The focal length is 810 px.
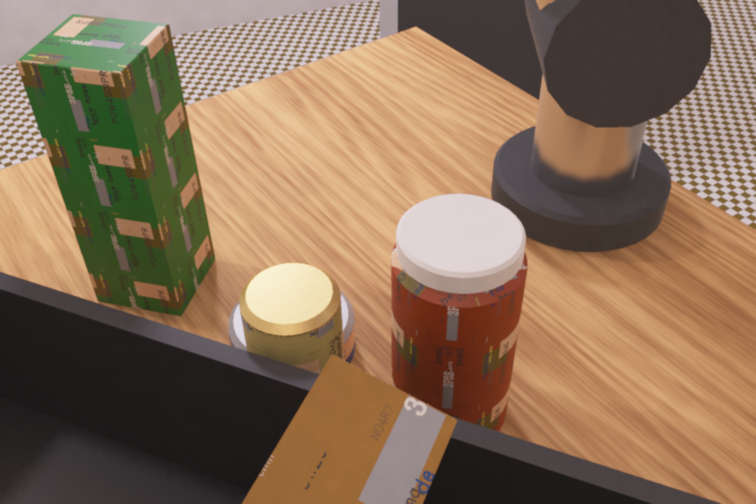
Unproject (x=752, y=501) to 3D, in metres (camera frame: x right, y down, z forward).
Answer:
(0.220, 0.146, 0.475)

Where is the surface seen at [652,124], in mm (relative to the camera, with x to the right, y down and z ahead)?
(779, -363, 2301)

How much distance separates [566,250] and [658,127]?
5.914 feet

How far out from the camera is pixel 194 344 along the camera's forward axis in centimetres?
41.3

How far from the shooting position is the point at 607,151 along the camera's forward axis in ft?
2.001

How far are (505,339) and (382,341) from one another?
0.483 ft

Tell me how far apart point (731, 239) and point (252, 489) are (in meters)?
0.511

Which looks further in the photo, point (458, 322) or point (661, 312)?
point (661, 312)

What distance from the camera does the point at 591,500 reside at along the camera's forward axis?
35.7 cm

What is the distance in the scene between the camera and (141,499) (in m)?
0.479

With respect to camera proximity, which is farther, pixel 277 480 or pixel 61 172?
pixel 61 172

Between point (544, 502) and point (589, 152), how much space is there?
1.037 feet

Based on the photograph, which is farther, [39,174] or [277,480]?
[39,174]

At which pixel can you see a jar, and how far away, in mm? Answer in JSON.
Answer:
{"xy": [457, 305], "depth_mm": 413}

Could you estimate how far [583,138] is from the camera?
60.5 cm

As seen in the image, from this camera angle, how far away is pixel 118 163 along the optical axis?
508 millimetres

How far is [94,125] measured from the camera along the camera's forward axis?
19.39 inches

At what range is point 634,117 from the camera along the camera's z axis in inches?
22.40
